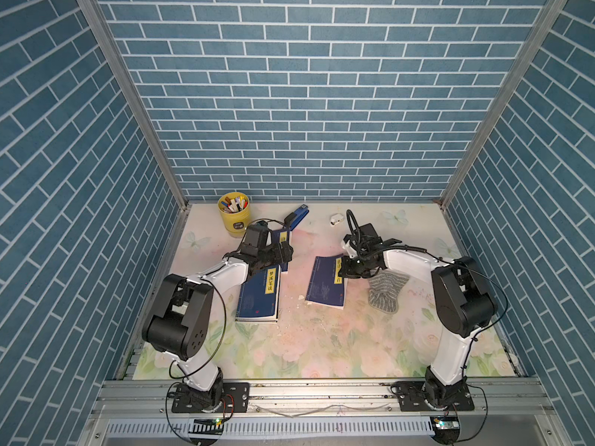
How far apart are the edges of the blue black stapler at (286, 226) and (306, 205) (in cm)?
13.6
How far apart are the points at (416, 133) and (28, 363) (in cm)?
124.4
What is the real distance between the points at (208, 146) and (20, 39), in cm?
54.8
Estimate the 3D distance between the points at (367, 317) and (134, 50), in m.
1.08
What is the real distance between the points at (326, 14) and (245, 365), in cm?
100.5
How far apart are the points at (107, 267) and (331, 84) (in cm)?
86.6
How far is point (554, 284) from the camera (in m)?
0.73
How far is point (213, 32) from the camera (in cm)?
77.0
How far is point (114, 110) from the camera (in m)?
0.82
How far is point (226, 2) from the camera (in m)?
0.72
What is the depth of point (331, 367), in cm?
81.0
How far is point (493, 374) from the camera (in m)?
0.80
